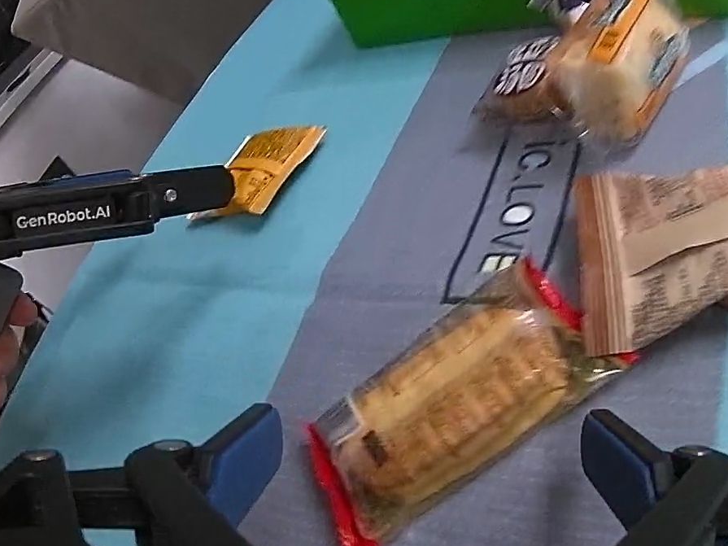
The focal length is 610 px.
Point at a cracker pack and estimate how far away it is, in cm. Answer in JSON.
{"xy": [457, 390], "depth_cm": 17.9}
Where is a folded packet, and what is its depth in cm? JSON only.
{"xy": [693, 242], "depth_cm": 17.6}
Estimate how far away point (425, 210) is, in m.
0.265
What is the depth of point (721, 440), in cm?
15.3
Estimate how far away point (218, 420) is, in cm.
23.2
